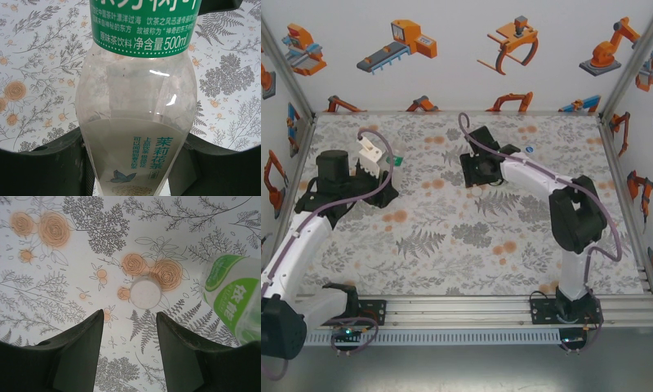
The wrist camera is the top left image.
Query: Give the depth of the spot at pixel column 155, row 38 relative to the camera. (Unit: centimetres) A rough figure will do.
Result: Its depth is about 5 centimetres.
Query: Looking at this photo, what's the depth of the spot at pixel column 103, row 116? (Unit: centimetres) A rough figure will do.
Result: Its depth is about 7 centimetres.
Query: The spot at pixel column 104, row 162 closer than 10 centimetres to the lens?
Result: yes
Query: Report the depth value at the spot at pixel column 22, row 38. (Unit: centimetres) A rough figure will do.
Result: I'd estimate 33 centimetres.
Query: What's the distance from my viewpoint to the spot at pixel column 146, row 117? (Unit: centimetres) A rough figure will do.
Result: Roughly 7 centimetres.
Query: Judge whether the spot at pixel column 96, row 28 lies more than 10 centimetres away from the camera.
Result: no
